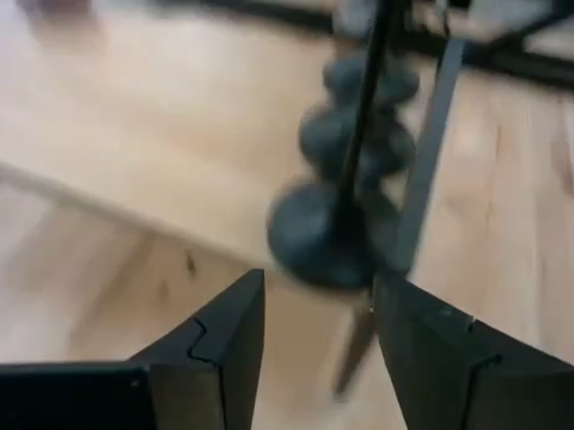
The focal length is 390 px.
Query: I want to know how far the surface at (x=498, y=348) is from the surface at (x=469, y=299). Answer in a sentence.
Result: Going straight from the surface at (x=498, y=348) to the surface at (x=469, y=299) covers 291 mm.
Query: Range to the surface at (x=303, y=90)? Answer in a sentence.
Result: The estimated depth of the surface at (x=303, y=90) from the camera is 263 mm.
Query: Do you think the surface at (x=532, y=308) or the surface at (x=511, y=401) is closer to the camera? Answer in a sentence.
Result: Out of the surface at (x=532, y=308) and the surface at (x=511, y=401), closest to the camera is the surface at (x=511, y=401).
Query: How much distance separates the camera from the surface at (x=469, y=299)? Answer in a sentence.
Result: The surface at (x=469, y=299) appears at a camera distance of 326 mm.
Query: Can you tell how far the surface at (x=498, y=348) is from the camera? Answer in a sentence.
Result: From where the picture was taken, the surface at (x=498, y=348) is about 64 mm away.
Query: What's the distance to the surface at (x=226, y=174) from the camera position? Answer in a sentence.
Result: Along the camera's viewing axis, the surface at (x=226, y=174) is 213 mm out.
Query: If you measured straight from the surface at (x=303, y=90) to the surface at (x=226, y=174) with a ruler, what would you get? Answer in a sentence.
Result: The segment joining the surface at (x=303, y=90) and the surface at (x=226, y=174) has a length of 92 mm.
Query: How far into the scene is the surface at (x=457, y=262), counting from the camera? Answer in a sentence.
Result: The surface at (x=457, y=262) sits 348 mm from the camera.
